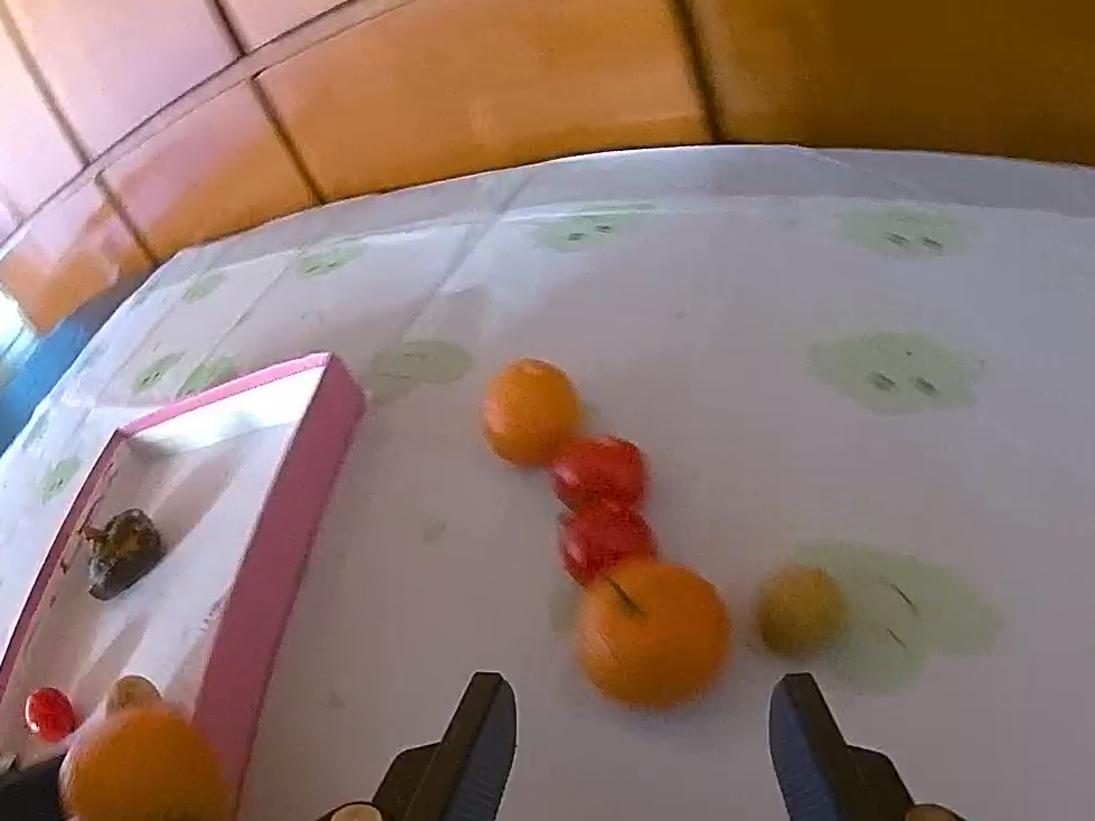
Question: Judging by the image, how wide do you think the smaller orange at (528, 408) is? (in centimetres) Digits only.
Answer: 3.5

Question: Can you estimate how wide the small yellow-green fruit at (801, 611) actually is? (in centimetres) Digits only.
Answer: 2.4

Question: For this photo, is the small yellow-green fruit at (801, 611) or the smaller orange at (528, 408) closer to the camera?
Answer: small yellow-green fruit

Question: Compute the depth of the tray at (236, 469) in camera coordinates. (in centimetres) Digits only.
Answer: 30.3

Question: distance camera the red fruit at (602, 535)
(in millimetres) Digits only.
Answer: 201

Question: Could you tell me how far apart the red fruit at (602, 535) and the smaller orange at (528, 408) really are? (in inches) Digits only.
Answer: 2.4

